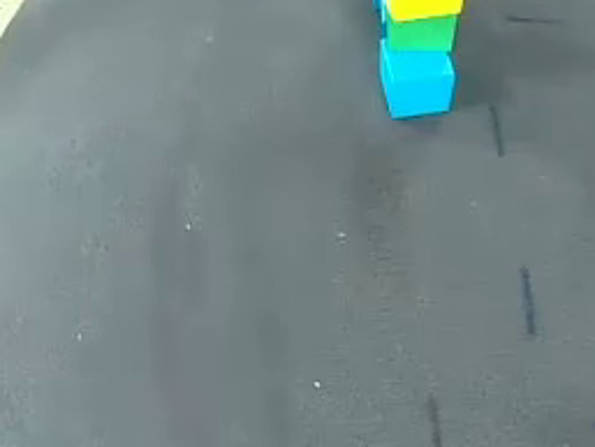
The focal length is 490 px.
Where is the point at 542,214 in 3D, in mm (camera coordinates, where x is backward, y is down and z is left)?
(-206, -8, -111)

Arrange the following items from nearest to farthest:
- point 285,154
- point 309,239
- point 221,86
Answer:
point 309,239, point 285,154, point 221,86

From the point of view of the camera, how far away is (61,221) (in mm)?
264

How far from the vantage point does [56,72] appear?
1.063 ft

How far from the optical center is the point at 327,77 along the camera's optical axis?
10.31 inches

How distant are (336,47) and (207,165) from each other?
0.10 m

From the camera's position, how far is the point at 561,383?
0.17 m

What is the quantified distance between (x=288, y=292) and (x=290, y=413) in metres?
0.05

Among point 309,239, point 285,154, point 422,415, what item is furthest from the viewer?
point 285,154

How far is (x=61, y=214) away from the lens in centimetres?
26.6

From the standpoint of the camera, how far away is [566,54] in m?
0.24

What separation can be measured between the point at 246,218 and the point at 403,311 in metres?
0.09

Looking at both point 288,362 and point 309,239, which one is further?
point 309,239

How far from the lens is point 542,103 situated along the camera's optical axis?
23.2 centimetres

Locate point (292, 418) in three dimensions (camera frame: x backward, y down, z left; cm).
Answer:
(-19.3, 8.0, 0.4)

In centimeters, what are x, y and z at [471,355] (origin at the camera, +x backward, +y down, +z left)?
(-18.7, 5.4, -7.1)

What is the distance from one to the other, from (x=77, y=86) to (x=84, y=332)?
17.4 centimetres

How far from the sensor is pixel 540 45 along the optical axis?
9.81 inches

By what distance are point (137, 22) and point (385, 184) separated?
0.23 m

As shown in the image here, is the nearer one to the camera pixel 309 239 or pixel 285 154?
pixel 309 239

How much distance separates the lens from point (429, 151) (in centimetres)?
23.1

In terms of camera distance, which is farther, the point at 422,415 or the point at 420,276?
the point at 420,276
